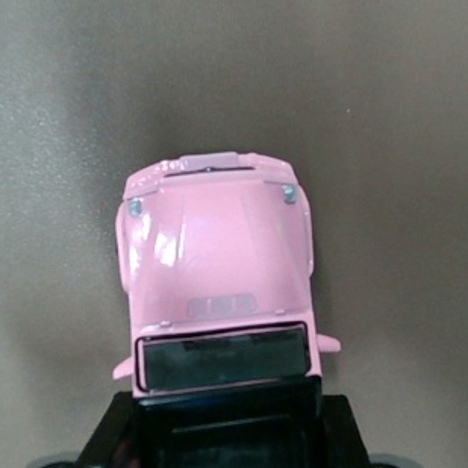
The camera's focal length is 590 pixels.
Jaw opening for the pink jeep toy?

1.9 inches

